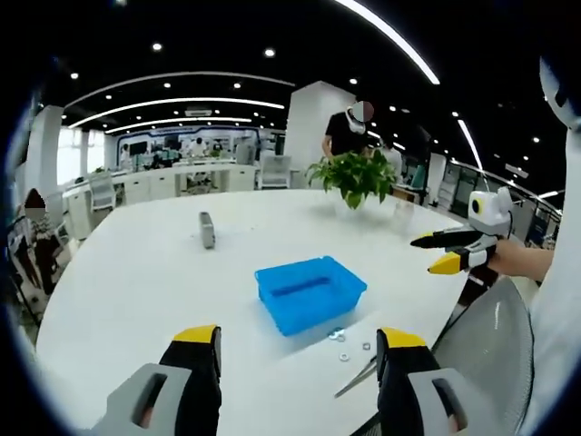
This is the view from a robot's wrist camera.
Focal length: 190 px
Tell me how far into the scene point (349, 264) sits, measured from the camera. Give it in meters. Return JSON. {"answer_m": 0.481}
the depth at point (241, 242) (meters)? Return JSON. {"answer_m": 0.524}
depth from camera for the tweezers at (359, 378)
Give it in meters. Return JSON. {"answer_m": 0.199}
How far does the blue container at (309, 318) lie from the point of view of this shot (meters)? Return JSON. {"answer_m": 0.264}
